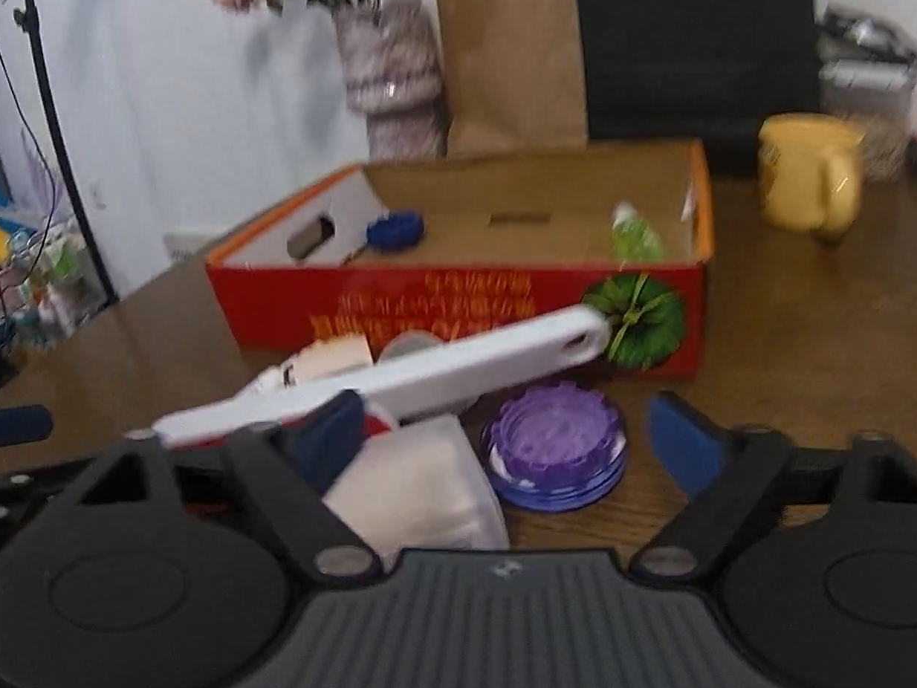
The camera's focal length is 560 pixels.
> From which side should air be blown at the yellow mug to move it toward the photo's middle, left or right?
Right
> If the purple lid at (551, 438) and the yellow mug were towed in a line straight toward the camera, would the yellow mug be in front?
No
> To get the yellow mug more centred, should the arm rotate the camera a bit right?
Yes
